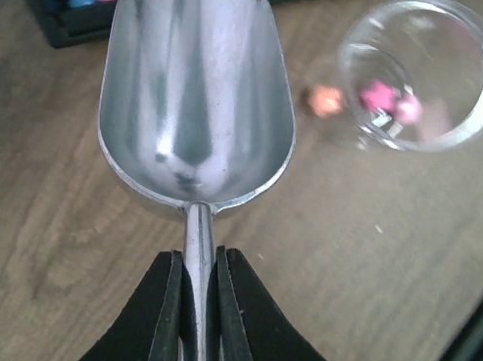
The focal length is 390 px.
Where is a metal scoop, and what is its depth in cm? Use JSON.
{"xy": [197, 112], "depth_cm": 11.7}
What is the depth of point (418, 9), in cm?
21.6
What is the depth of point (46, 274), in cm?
31.4
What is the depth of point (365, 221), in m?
0.298
